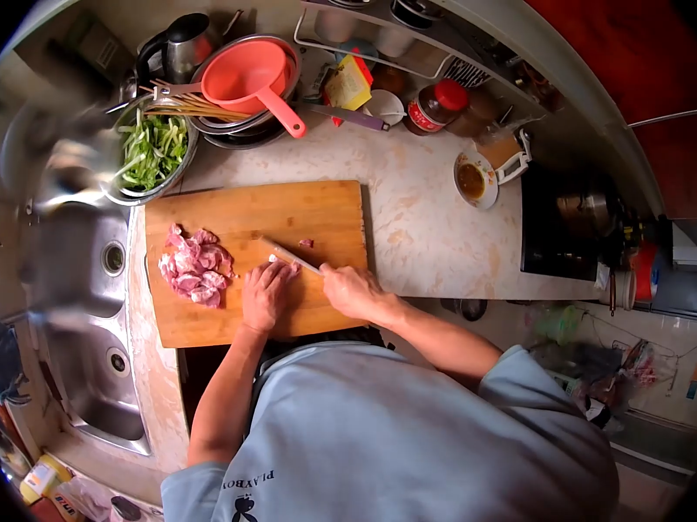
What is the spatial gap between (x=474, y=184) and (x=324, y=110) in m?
0.423

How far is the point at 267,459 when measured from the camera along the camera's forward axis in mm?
206

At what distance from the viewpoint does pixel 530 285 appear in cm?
67.3

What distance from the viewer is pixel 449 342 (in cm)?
35.9

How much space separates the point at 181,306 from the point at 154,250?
12.6 centimetres

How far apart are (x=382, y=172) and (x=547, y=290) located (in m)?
0.640

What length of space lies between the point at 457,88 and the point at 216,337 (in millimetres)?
714

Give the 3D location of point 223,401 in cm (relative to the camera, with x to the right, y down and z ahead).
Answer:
(-18.3, 20.5, 32.2)

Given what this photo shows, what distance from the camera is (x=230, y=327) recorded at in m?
0.477

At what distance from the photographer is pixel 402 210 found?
23.29 inches

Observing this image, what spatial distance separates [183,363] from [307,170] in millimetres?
558

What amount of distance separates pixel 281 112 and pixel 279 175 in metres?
0.187

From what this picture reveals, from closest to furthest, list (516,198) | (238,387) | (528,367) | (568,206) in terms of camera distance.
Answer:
1. (528,367)
2. (238,387)
3. (568,206)
4. (516,198)

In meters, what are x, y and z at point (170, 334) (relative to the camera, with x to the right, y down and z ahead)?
(-0.379, 0.156, 0.460)

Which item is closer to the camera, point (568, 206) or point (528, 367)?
point (528, 367)

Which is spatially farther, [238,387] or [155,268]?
[155,268]

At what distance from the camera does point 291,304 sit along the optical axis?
0.496 meters

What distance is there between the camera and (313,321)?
1.727 ft

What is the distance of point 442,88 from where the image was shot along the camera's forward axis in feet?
1.468

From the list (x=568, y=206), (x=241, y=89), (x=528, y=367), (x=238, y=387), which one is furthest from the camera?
(x=568, y=206)

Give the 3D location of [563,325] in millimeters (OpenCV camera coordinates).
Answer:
(1103, 332, 1021)

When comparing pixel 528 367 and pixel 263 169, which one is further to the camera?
pixel 263 169

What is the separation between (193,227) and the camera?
0.457m
